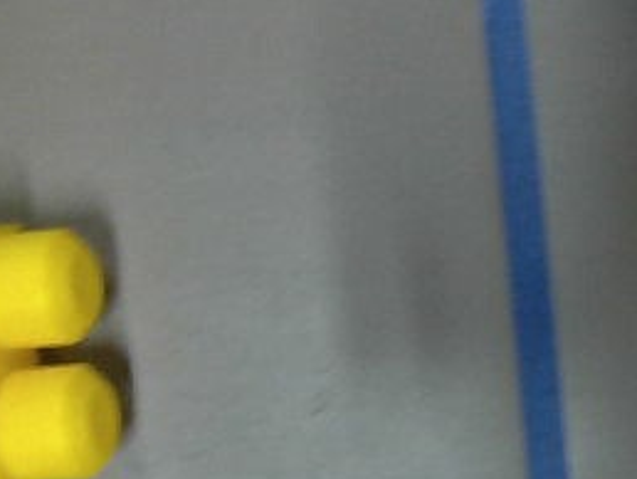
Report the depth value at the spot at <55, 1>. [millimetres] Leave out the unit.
285
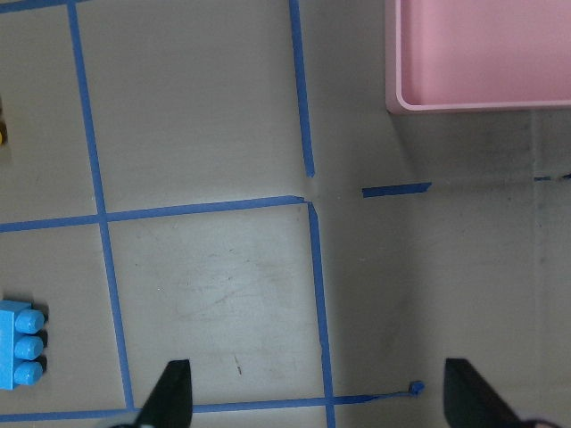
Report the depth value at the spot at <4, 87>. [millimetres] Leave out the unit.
465
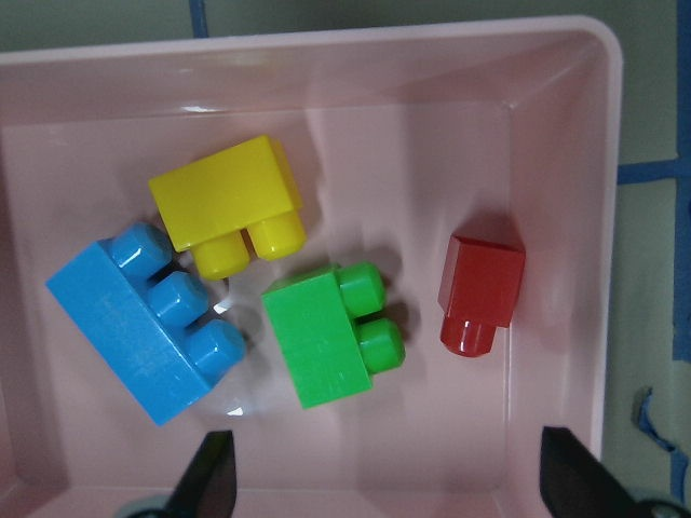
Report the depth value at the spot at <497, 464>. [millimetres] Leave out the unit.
286
